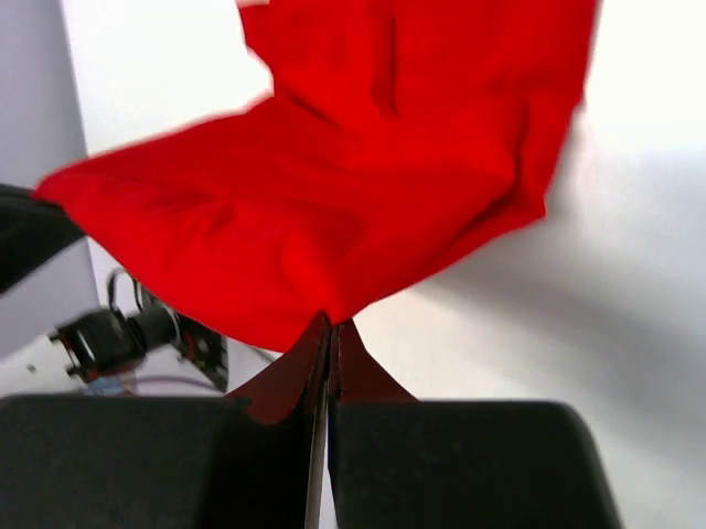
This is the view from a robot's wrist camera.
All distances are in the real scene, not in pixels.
Q: How far is it from the spot at pixel column 667, row 297 over to the spot at pixel column 382, row 288? Reply in plain English.
A: The distance separating the spot at pixel column 667, row 297 and the spot at pixel column 382, row 288 is roughly 168 millimetres.
Q: Give the pixel coordinates of a red cloth.
A: column 332, row 198
